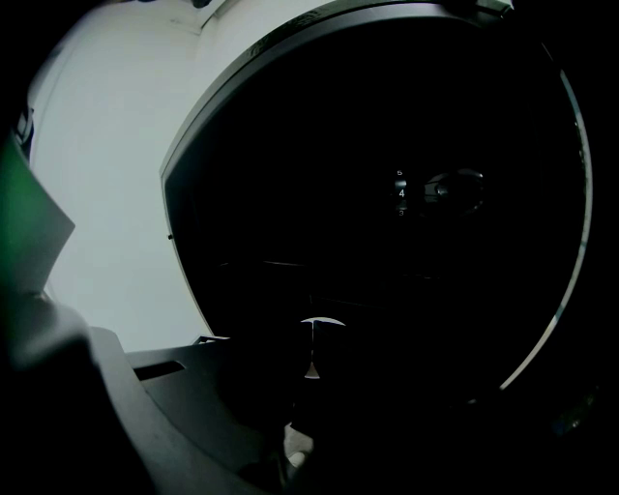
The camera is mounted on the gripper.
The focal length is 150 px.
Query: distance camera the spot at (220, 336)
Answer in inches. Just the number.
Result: 8.9
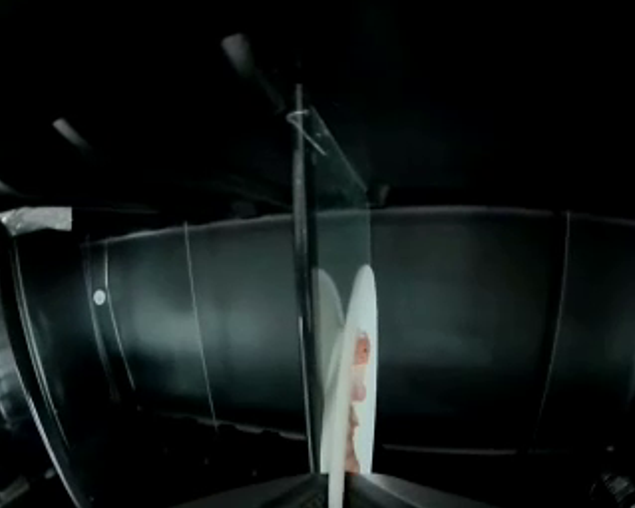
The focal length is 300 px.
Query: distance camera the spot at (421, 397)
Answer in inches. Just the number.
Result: 12.0
